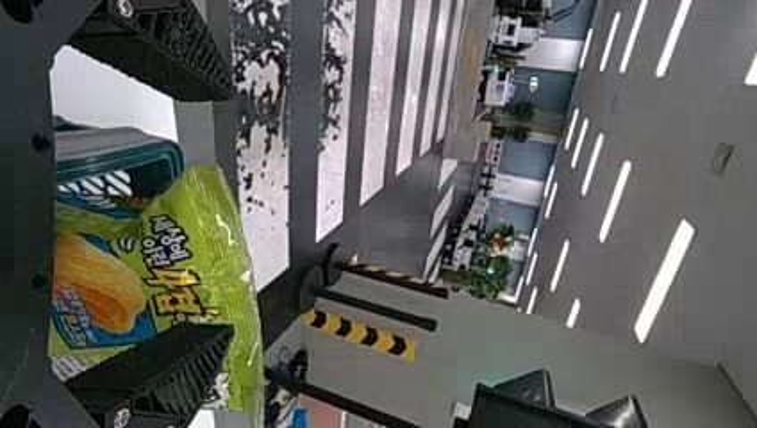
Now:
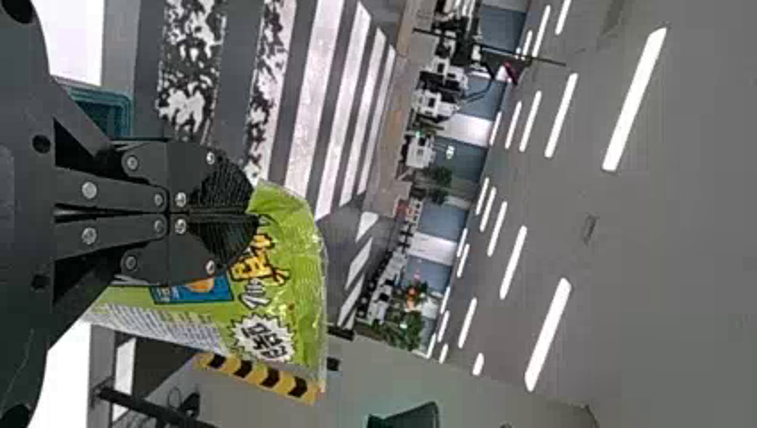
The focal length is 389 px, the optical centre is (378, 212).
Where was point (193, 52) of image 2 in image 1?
[262, 17]
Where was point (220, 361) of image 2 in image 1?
[321, 321]
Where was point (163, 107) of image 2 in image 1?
[240, 82]
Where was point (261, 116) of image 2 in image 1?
[335, 75]
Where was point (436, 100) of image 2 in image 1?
[516, 27]
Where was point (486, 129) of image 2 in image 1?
[575, 51]
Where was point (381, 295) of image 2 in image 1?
[465, 240]
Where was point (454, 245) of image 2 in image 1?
[540, 184]
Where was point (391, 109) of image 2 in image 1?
[467, 45]
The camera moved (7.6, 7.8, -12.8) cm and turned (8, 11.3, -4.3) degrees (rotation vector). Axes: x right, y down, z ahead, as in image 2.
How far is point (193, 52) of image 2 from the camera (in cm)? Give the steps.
Match in image 1: (262, 17)
Lens distortion: small
Without the rotation = (262, 17) rotated by (-8, -11.3, 4.3) degrees = (196, 58)
Shift in y = 58 - 52 = 6 px, too small to triangulate
Depth: about 172.0 cm
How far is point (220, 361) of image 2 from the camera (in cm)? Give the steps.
Match in image 1: (321, 321)
Lens distortion: small
Without the rotation = (321, 321) rotated by (-8, -11.3, 4.3) degrees = (223, 382)
Shift in y = 382 - 361 = 21 px
Pixels from centre = 382 - 212 = 170 px
Depth = (focal length * move down - pixels from centre * move ahead) / shift = (389 * 7.8 - 170 * (-12.8)) / 21 = (3034.2 - (-2176)) / 21 = 5210.2 / 21 = 248.1 cm
